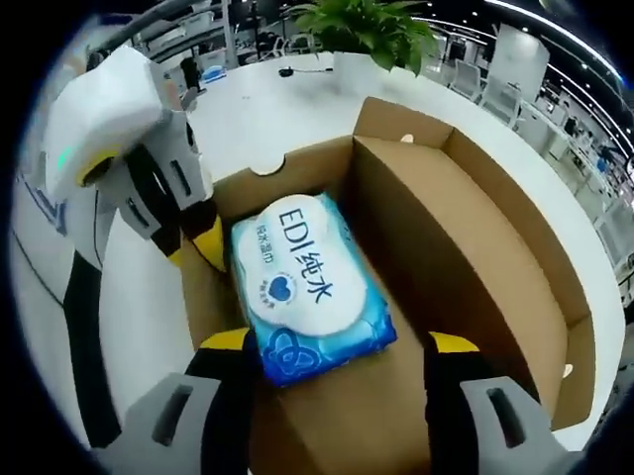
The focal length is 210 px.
Question: For the spot at pixel x=232, y=114 and the spot at pixel x=260, y=268, whose distance to the camera is larger? Format: JSON
Answer: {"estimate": "spot at pixel x=232, y=114"}

Question: What's the camera depth reading for the spot at pixel x=467, y=124 in m? Format: JSON
Answer: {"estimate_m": 0.42}

Question: The spot at pixel x=354, y=375 is how far from the camera in m? Format: JSON
Answer: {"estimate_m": 0.14}

Question: The spot at pixel x=395, y=394 vs the spot at pixel x=432, y=172, which is nearer the lens? Format: JSON
Answer: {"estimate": "spot at pixel x=395, y=394"}

Question: is the spot at pixel x=358, y=106 closer than 0.9 m to the camera
Format: JSON
Answer: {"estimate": true}

Question: What's the as-the-crow-flies distance from the spot at pixel x=260, y=268 to the spot at pixel x=358, y=106 in m? Format: JSON
Answer: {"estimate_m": 0.45}

